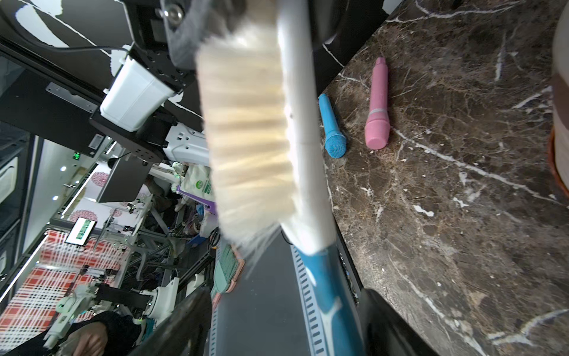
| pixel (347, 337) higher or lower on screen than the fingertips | lower |
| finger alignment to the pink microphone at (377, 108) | 0.188 meters to the right and 0.035 meters up |
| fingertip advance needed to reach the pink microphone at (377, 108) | 0.359 meters |
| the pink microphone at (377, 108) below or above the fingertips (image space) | above |
